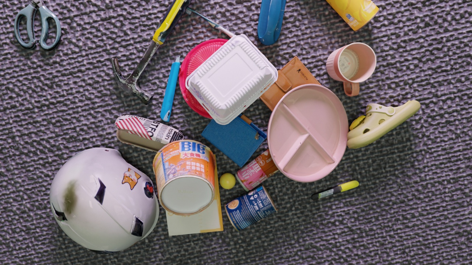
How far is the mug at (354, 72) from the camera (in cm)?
76.8
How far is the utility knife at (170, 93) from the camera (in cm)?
81.4
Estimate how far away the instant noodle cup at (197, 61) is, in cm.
77.6
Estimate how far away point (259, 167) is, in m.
0.80
